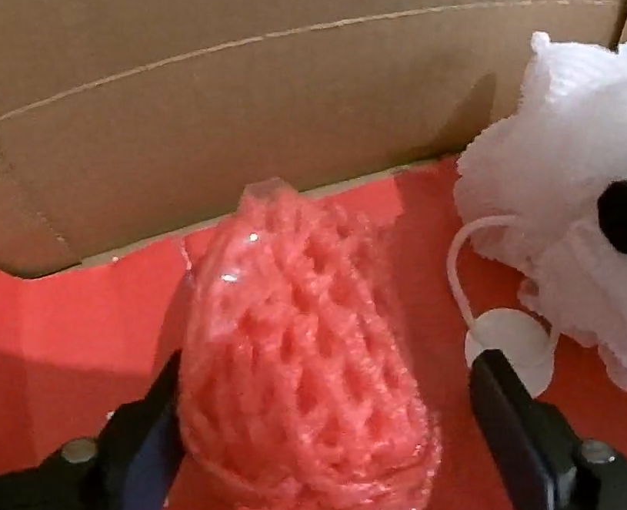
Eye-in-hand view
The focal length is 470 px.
Prompt: How far is the spot at (416,246) from where the picture was taken?
Response: 0.157 meters

Prompt: Can you tell how far the spot at (315,457) is from the camera?
Response: 0.091 meters

Prompt: Looking at this photo, what's the depth of the spot at (509,387)?
Response: 0.099 meters

Prompt: Between the spot at (354,466) and the spot at (254,454), what's the distance?
Response: 0.021 meters

